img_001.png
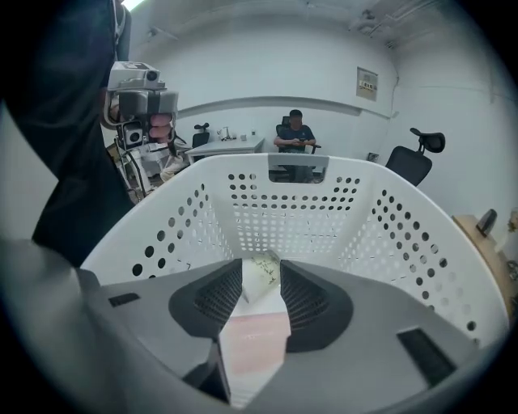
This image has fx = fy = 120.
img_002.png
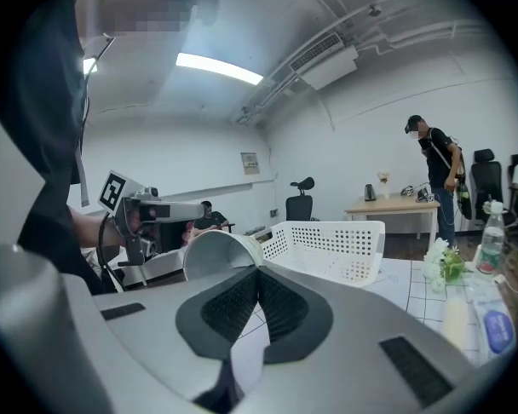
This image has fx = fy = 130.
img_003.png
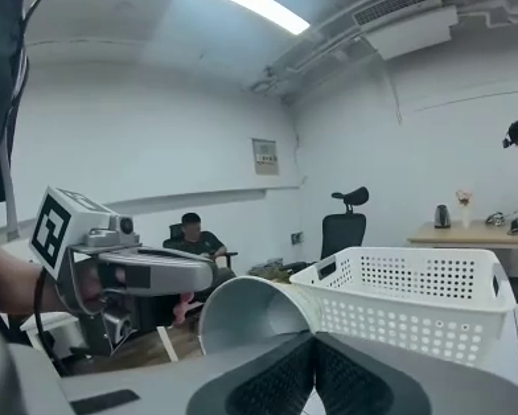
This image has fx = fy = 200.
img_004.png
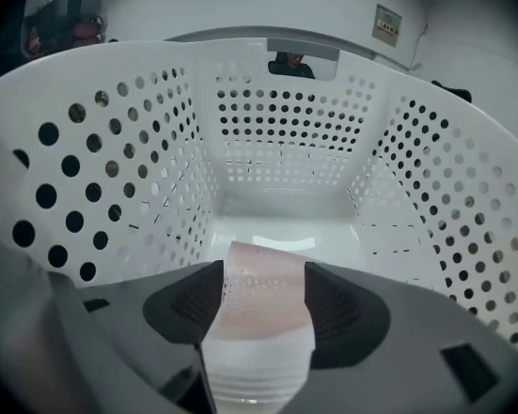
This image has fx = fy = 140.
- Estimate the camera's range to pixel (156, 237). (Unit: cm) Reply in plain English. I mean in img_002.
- Around 19.6 centimetres.
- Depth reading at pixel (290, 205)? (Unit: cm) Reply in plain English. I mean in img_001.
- The camera is 18.3 centimetres from pixel (290, 205).
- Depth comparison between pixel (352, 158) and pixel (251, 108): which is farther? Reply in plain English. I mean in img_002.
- Pixel (251, 108) is deeper.
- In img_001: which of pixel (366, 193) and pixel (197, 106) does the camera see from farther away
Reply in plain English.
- Pixel (197, 106) is further.
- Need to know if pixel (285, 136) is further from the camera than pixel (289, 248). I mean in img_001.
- Yep
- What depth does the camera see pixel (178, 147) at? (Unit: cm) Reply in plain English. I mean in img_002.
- Its depth is about 215.6 centimetres.
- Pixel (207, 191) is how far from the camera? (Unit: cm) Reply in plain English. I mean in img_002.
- 254.8 centimetres.
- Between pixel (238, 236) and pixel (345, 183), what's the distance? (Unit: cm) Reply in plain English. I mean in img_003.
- 175.6 centimetres
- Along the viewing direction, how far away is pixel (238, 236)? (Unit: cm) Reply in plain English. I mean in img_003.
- I'd estimate 288.0 centimetres.
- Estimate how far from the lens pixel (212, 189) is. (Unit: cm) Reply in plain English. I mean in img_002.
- That's 260.8 centimetres.
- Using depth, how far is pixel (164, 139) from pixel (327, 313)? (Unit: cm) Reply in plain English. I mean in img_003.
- Around 264.2 centimetres, point to point.
